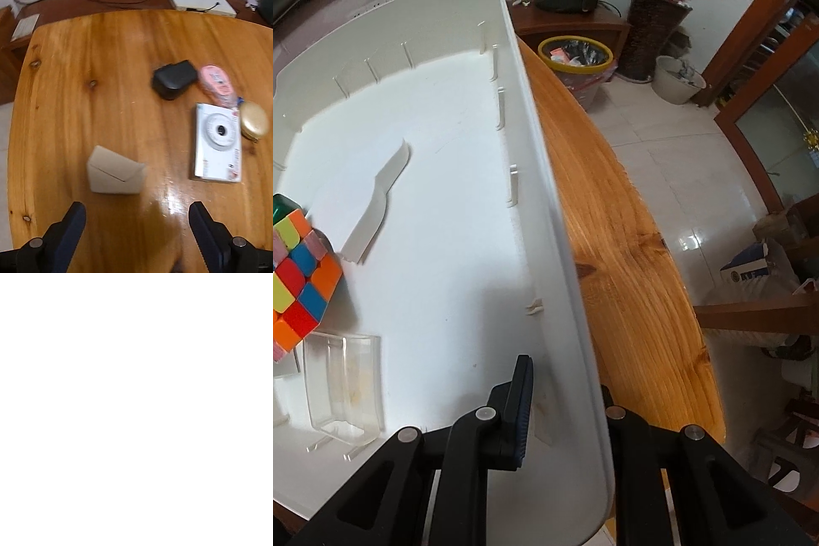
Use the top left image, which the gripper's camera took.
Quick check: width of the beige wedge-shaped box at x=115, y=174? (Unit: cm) About 4.0 cm across.
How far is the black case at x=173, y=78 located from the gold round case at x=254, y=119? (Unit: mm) I get 118 mm.
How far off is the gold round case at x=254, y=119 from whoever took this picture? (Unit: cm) It's roughly 20.6 cm from the lens.
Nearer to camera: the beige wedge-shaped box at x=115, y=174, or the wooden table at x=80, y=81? That would be the beige wedge-shaped box.
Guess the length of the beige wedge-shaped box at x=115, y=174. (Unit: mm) I'd guess 58 mm.
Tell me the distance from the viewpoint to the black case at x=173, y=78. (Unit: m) It's about 0.208 m away.
